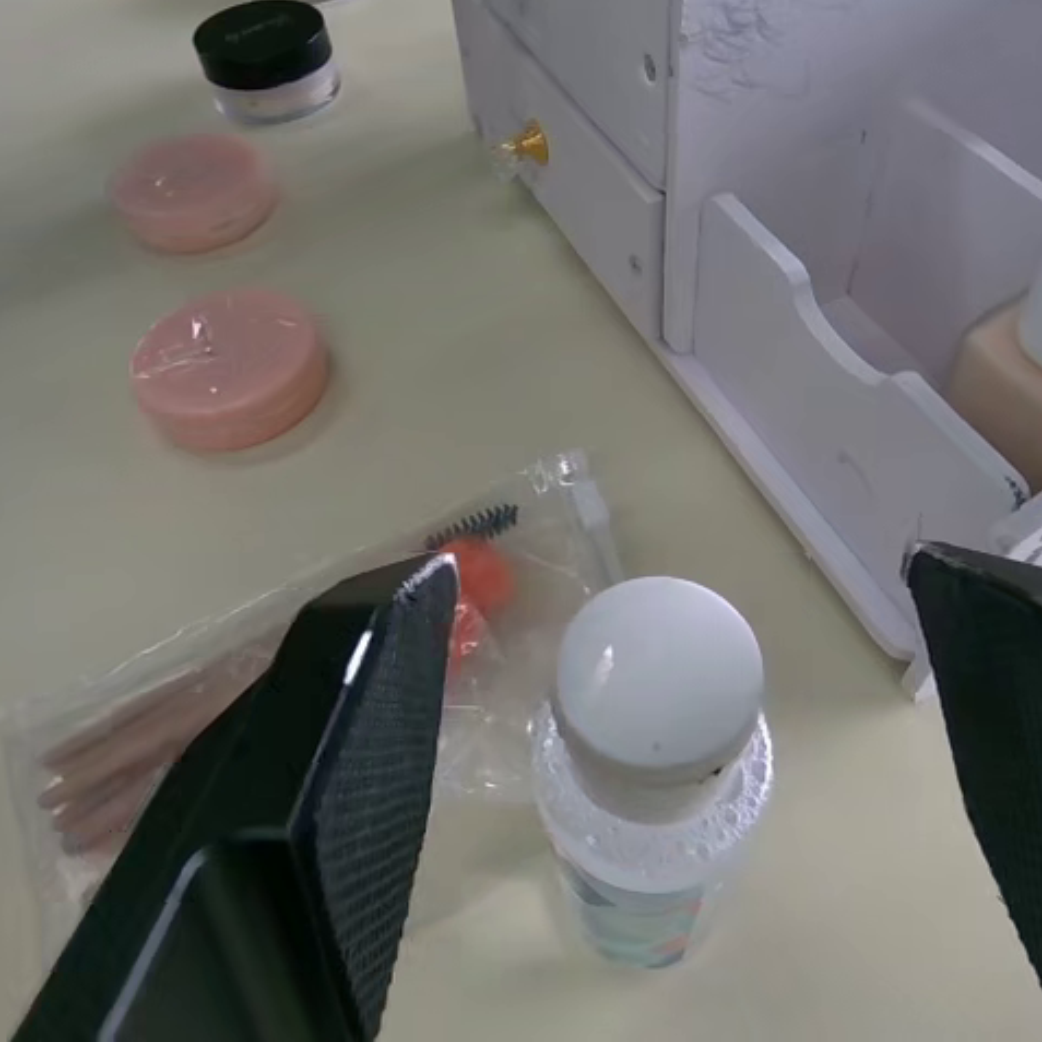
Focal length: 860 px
**Width of the pale pink disc at pixel 230,370 please. I need it in millimeters. Format: JSON**
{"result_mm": 52}

**depth from camera for the organizer
I need it in millimeters. Format: JSON**
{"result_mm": 217}

